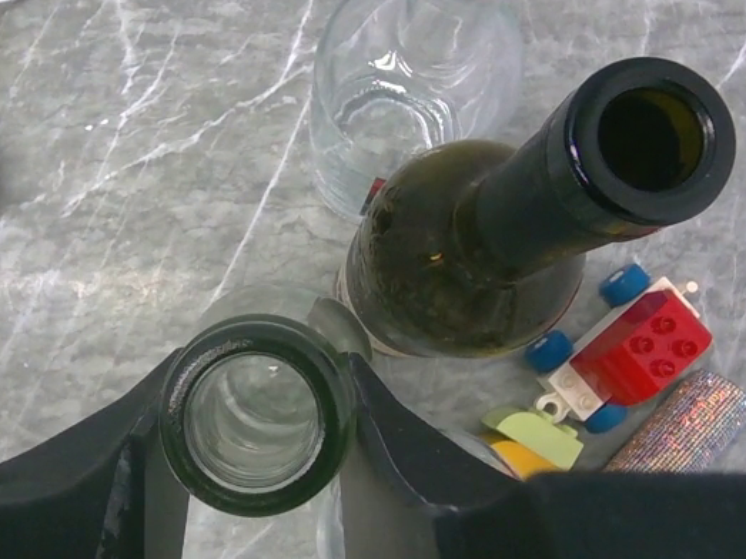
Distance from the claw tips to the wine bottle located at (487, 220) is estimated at 0.064m.
